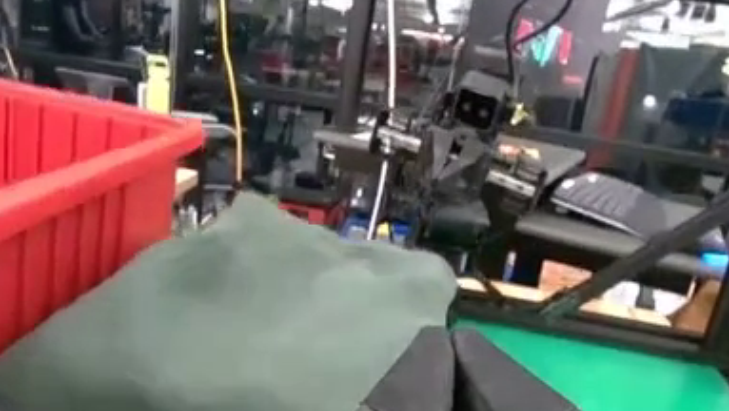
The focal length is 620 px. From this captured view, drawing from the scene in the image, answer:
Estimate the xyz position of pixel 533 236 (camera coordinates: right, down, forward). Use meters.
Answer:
(0.294, 0.055, 1.063)

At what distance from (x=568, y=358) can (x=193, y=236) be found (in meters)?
0.50

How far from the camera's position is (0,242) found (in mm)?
293

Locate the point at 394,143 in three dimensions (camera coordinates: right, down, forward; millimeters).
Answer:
(32, -64, 653)

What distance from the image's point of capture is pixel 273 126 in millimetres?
3634

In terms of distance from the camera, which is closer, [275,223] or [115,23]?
[275,223]

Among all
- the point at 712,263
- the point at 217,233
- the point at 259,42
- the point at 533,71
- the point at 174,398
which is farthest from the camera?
the point at 259,42

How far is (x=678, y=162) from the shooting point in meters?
3.41

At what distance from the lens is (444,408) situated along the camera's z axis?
74 mm

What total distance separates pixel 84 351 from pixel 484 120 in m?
0.47

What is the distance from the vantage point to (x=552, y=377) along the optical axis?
2.130ft

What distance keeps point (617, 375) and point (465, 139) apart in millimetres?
322

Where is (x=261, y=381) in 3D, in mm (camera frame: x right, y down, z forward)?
(-45, 77, 266)

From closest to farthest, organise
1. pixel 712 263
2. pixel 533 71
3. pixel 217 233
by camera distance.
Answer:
pixel 217 233 → pixel 712 263 → pixel 533 71

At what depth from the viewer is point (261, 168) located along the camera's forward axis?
3.68m

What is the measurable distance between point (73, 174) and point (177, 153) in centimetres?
15.3

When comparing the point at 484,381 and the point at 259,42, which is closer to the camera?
the point at 484,381

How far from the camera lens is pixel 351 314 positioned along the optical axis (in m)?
0.36

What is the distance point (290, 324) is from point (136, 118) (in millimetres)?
335

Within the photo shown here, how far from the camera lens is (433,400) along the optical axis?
74 millimetres

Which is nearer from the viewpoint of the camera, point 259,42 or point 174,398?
point 174,398

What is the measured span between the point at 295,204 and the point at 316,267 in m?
2.96

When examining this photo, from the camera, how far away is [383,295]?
0.41 m
